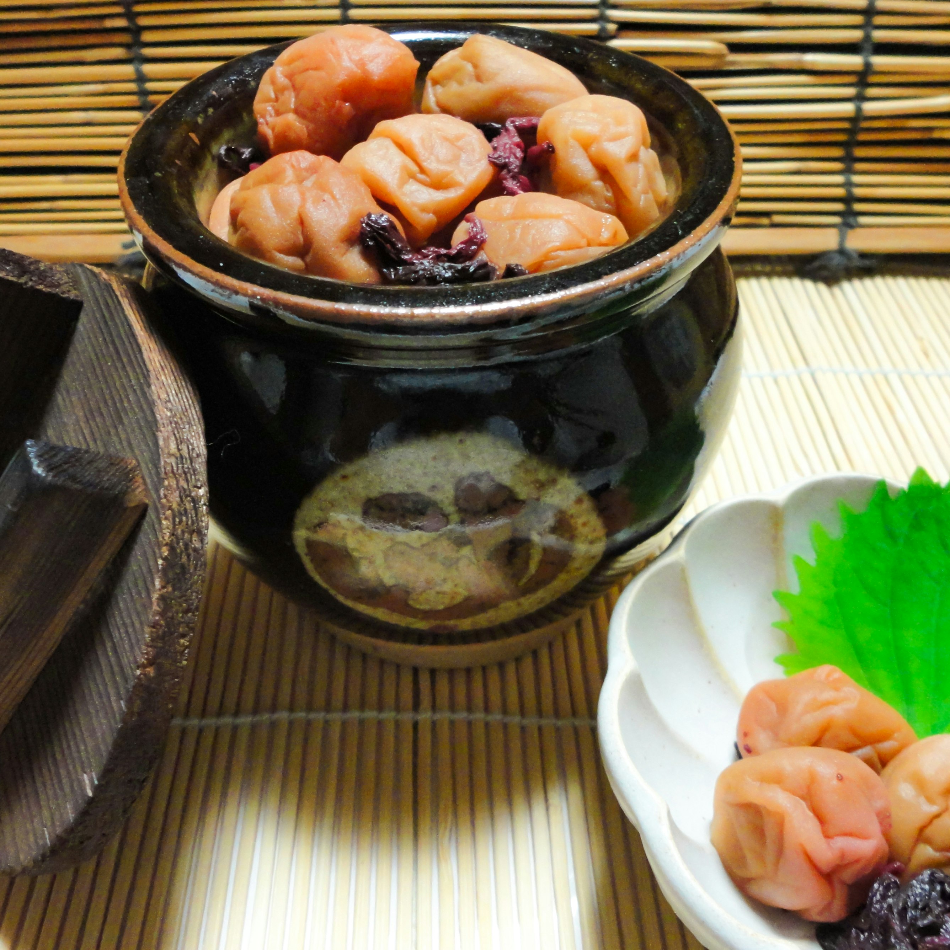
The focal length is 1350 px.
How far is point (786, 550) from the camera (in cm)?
29.6
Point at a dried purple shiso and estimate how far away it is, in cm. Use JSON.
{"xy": [426, 256], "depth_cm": 24.7}
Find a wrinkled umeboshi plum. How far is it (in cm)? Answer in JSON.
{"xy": [822, 717], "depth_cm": 25.4}
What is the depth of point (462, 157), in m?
0.260
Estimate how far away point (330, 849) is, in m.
0.269
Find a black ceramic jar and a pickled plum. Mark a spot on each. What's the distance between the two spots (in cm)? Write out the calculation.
Black ceramic jar: pixel (447, 384), depth: about 23.1 cm
Pickled plum: pixel (801, 829), depth: about 22.9 cm
Offset across the image: about 9.6 cm
Depth offset = 23.1 - 22.9 = 0.2 cm
Distance = sqrt(offset across the image^2 + depth offset^2) = sqrt(9.6^2 + 0.2^2) = 9.6 cm
